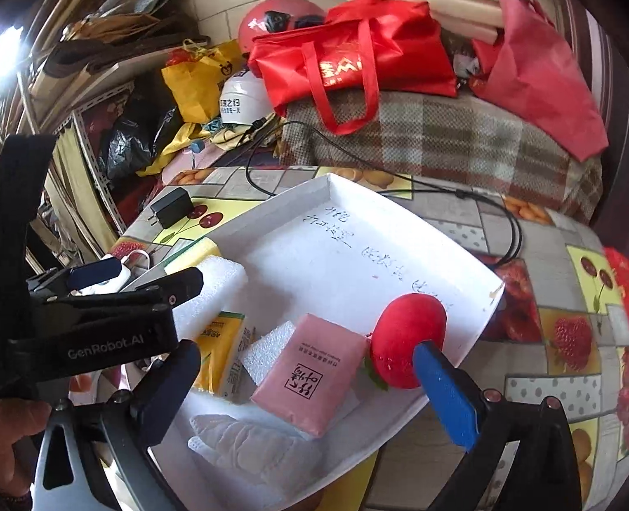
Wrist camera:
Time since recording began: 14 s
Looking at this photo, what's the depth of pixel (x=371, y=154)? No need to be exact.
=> 49 centimetres
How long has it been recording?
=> It has been recording for 14 seconds.
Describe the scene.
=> A white box with handwriting inside sits on a table covered with a fruit-patterned cloth, holding a pink packet, a yellow packet, a red plush-like item and some white pieces. Black gripper parts reach in from the left and the lower right. Behind the table are red bags, a yellow bag and a plaid cushion-like surface.
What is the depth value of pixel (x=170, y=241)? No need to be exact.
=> 34 centimetres
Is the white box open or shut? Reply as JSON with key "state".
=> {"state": "open"}
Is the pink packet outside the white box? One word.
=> No
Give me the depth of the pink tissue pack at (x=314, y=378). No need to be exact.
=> 14 centimetres
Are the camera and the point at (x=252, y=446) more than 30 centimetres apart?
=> nope
